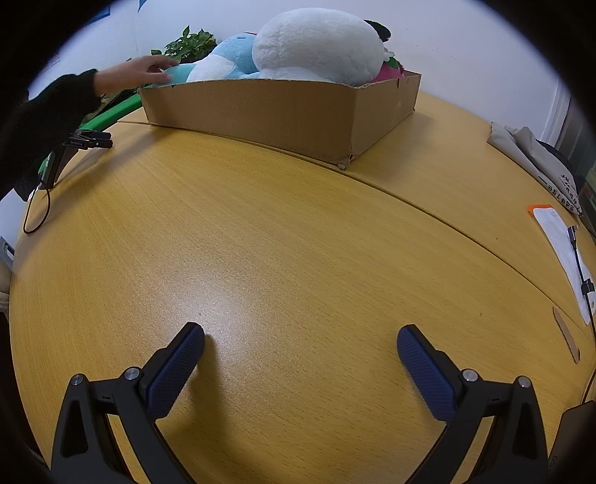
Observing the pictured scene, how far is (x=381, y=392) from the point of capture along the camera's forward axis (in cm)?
10.0

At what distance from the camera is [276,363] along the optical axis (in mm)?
112

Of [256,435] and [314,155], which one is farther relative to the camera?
[314,155]

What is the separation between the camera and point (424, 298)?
0.13 meters

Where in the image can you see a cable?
(44, 210)

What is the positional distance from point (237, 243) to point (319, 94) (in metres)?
0.14

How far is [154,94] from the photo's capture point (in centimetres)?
24.9

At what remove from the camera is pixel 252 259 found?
15.1cm

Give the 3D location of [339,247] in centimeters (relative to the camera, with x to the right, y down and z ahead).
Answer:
(2.8, -0.7, 15.6)

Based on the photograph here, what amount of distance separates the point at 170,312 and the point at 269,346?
6.8 cm

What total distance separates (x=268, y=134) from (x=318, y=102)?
0.07 meters

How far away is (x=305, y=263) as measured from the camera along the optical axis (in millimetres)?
148

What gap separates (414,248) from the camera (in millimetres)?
155

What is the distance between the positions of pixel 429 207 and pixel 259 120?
0.19m

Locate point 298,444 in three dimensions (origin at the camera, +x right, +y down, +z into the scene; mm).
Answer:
(0, 93, 86)

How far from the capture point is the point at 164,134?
30.1 cm

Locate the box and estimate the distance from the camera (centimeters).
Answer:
(282,112), 18.6 centimeters

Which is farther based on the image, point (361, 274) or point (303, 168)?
point (303, 168)
